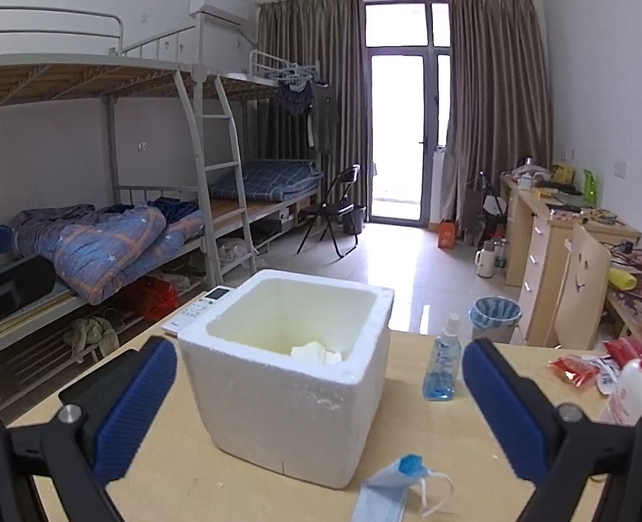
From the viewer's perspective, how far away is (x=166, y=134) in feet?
9.04

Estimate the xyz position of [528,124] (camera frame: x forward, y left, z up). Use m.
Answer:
(2.808, -2.096, 1.335)

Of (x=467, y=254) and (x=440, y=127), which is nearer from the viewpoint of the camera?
(x=467, y=254)

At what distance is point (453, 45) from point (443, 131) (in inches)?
37.80

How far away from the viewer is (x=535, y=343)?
1.55 meters

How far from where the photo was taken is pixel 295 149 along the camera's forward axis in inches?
150.75

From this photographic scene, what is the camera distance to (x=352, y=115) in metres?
3.49

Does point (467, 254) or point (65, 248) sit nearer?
point (65, 248)

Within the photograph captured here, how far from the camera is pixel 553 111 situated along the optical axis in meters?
2.60

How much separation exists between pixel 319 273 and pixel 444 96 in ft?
7.67

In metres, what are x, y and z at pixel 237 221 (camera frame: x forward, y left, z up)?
(2.231, 0.553, 0.255)

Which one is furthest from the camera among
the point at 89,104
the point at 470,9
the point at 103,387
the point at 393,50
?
the point at 393,50

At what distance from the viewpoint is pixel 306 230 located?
11.781 ft

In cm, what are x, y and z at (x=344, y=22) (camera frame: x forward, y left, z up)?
(313.0, -26.3, 260.4)

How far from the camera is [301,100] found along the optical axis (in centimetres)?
274.4

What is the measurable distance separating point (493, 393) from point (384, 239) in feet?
11.07

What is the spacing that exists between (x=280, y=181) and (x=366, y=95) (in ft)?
4.48

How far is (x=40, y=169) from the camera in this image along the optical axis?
1.69 metres

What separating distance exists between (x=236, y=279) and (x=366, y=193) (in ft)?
6.39

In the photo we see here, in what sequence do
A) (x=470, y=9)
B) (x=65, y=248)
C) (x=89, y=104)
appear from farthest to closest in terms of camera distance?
(x=470, y=9), (x=89, y=104), (x=65, y=248)

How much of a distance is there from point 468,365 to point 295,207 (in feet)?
11.24

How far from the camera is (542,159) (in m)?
2.84

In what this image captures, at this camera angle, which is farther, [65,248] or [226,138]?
[226,138]
